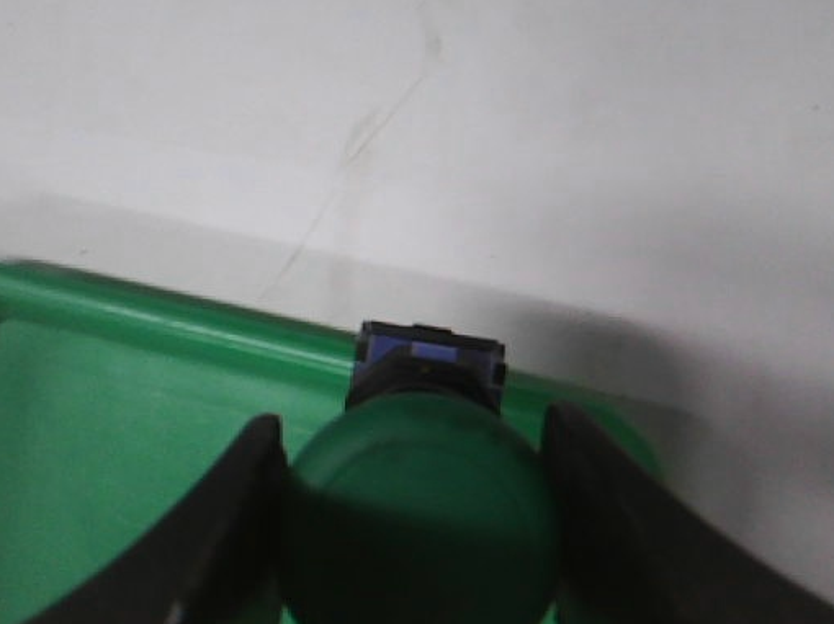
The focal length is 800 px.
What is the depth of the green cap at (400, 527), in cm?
9.3
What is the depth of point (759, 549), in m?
0.255
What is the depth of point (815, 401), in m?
0.254
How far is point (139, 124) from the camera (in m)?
0.281
